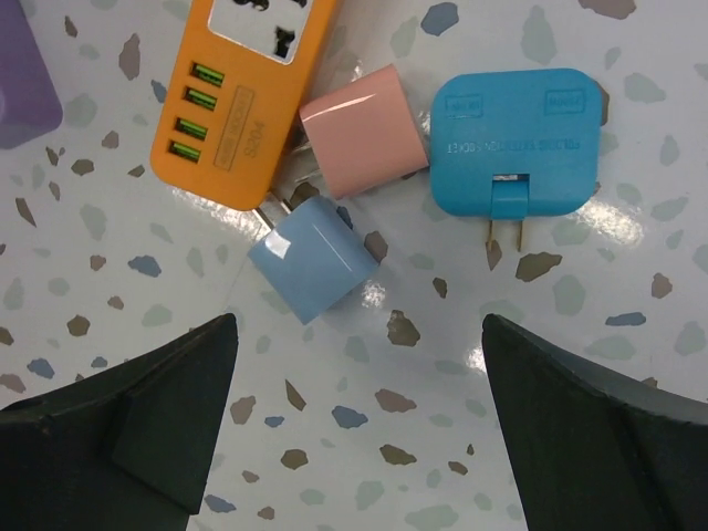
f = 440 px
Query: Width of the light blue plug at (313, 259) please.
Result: 4.2 centimetres
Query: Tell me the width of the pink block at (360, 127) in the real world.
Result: 4.1 centimetres
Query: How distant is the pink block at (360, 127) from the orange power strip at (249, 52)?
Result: 5.1 centimetres
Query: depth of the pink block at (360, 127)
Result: 17.1 centimetres
